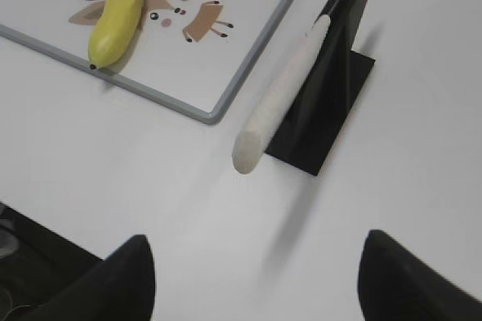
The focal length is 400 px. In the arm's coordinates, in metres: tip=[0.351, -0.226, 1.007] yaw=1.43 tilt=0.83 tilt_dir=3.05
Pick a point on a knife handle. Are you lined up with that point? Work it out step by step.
Knife handle: at (281, 95)
Going straight down, the gripper lands at: (269, 320)
Error right in the image ~ 0.012 m
Error up in the image ~ 0.124 m
Image right, in the arm's axes = (cos(yaw), sin(yaw)) = (cos(1.43), sin(1.43)) = (0.140, 0.990)
Image up, in the arm's axes = (-sin(yaw), cos(yaw)) = (-0.990, 0.140)
Move = error right * image right + error up * image up = 0.012 * (0.140, 0.990) + 0.124 * (-0.990, 0.140) = (-0.121, 0.029) m
New position = tip + move = (0.351, -0.226) + (-0.121, 0.029) = (0.230, -0.197) m
Length of the move = sqrt((-0.121)**2 + 0.029**2) = 0.124 m
Lined up (within 0.02 m)? 0.124 >= 0.02, so no
